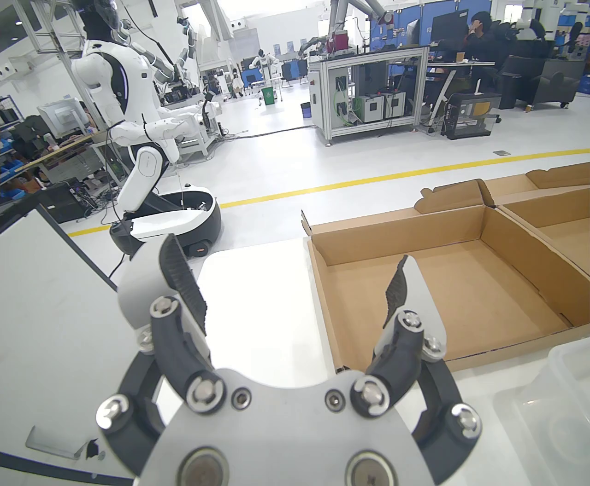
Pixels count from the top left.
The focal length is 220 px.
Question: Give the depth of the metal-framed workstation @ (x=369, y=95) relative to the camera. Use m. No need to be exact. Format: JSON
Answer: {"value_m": 2.7}

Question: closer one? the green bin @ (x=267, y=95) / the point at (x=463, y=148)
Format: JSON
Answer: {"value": "point at (x=463, y=148)"}

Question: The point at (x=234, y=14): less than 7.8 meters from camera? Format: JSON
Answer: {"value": true}

